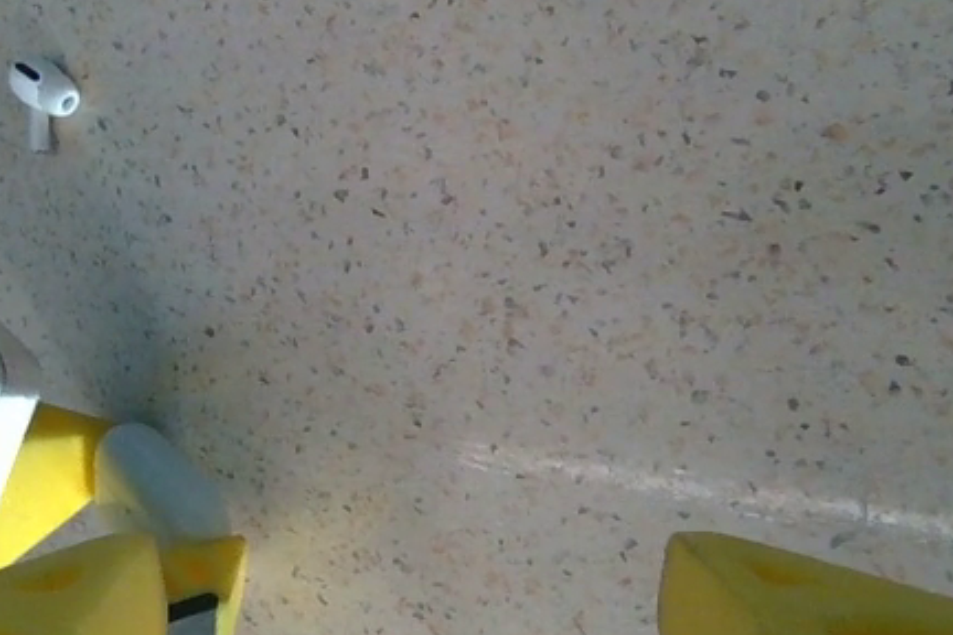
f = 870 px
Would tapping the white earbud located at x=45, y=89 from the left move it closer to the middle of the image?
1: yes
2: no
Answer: 1: yes
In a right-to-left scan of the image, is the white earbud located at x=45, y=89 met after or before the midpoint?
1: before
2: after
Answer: 2: after
